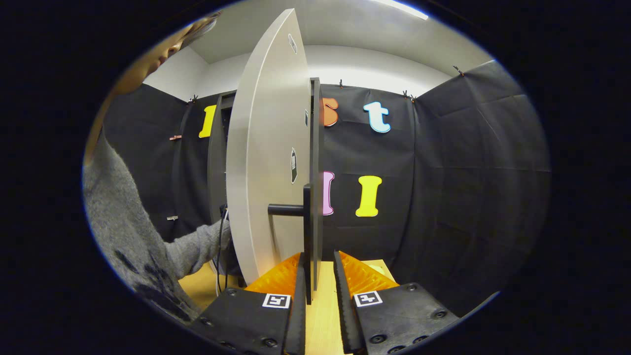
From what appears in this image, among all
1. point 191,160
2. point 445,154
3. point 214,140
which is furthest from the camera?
point 191,160

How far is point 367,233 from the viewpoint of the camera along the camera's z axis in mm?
1018

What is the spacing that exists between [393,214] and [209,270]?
1.278 m

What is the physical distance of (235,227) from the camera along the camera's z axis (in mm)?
97

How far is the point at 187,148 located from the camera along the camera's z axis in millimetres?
910

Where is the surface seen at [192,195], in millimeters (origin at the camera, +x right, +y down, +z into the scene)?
(-919, 119, 906)

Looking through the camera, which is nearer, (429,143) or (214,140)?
(214,140)

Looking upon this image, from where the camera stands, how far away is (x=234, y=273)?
0.509 metres

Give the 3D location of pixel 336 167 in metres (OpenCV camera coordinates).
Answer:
(0.128, -0.100, 0.996)

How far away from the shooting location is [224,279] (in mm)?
580

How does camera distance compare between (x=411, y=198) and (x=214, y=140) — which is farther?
(x=411, y=198)

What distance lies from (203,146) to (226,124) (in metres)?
0.599

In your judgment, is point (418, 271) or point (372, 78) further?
point (372, 78)

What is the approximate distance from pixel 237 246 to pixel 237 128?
0.312ft

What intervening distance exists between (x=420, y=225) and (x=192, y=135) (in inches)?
74.44

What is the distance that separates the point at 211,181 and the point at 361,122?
97.3cm

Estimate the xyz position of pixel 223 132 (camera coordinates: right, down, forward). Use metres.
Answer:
(-0.378, -0.221, 0.532)

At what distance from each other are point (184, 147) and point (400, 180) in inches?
65.93

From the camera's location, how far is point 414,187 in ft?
3.300

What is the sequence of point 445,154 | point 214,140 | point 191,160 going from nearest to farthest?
point 214,140, point 445,154, point 191,160

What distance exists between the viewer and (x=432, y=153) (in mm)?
886

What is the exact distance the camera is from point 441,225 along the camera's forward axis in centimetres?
75.8

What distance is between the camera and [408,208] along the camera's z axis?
1.012 metres
